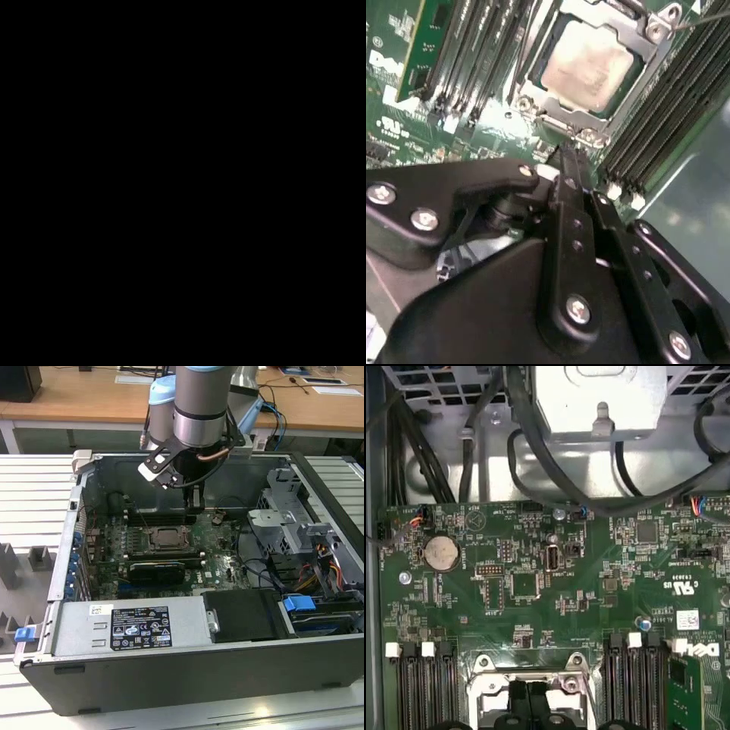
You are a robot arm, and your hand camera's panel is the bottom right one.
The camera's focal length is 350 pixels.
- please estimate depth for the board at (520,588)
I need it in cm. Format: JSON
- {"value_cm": 20.7}
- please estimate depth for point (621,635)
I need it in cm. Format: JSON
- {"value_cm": 21.0}
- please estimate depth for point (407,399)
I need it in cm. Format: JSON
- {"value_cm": 20.2}
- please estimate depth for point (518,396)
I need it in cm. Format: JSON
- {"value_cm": 14.2}
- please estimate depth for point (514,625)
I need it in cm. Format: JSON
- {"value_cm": 20.6}
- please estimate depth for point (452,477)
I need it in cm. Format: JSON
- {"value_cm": 22.3}
